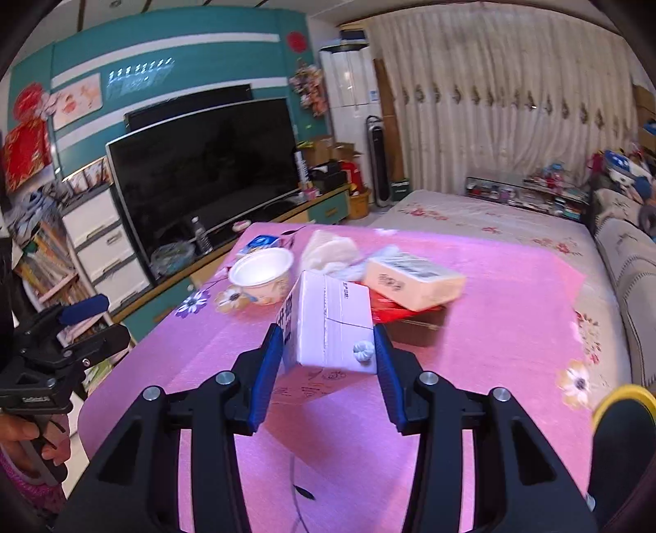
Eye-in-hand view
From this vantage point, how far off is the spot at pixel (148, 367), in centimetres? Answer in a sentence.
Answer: The spot at pixel (148, 367) is at a depth of 27.0 centimetres.
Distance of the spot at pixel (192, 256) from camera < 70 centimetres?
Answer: no
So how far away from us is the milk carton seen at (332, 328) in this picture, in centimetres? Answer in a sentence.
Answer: The milk carton seen at (332, 328) appears at a camera distance of 10.7 centimetres.
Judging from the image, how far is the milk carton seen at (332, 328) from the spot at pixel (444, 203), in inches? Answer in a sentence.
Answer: Taking depth into account, the milk carton seen at (332, 328) and the spot at pixel (444, 203) are 87.3 inches apart.
